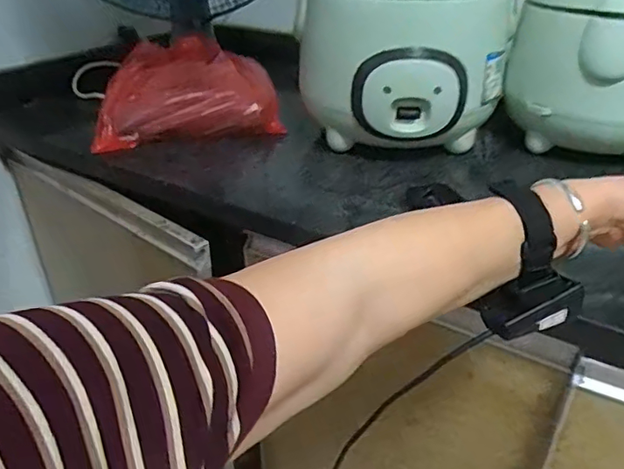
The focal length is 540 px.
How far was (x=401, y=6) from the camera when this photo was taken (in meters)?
0.574

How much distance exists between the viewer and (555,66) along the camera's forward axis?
677 millimetres

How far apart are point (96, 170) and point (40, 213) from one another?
395 millimetres

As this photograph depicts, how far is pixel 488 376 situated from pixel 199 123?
0.482 m

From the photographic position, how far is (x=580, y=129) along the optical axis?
66.6 cm

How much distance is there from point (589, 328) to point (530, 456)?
0.202 metres

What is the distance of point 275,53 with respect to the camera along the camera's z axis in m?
1.190

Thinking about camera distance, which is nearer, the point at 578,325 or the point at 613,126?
the point at 578,325

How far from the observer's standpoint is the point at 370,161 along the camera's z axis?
28.06 inches

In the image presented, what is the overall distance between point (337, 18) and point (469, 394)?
0.451 m

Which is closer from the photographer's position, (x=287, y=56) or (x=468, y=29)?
(x=468, y=29)

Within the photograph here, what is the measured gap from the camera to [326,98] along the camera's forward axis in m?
0.778

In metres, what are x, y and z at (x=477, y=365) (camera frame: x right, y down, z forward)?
(0.176, 0.139, 0.572)

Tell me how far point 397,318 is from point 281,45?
3.227 ft

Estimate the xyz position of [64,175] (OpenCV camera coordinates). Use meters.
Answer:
(-0.363, -0.086, 0.789)

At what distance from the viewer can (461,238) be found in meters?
0.355

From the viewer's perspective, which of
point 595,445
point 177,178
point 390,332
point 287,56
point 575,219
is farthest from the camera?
point 287,56

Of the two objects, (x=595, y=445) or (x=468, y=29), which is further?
(x=468, y=29)

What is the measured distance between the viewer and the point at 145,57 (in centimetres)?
75.1

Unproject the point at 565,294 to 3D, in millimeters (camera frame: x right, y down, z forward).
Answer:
(183, 43, 389)

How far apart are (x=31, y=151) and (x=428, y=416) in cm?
67.3

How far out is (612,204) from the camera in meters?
0.387

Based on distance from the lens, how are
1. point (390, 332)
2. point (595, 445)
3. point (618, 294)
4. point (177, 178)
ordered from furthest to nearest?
point (177, 178)
point (595, 445)
point (618, 294)
point (390, 332)
